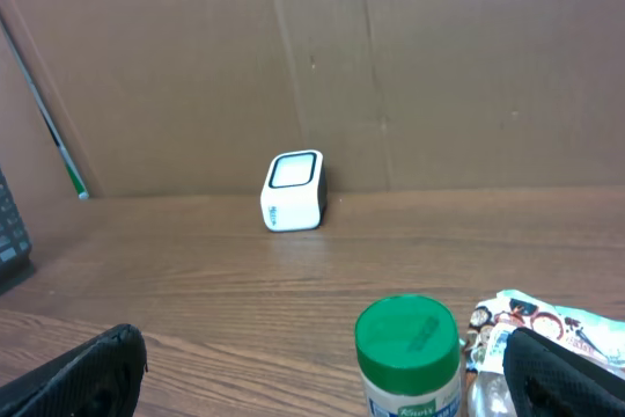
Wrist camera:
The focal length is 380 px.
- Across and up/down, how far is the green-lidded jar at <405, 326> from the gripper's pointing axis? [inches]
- The in-plane displacement from the gripper axis to the green-lidded jar at <405, 326> amounts to 2.0 inches right and 3.8 inches down.
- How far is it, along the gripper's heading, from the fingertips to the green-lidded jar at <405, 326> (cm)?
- Depth-wise, along the approach, the green-lidded jar at <405, 326> lies in front of the fingers by 11.4 centimetres.
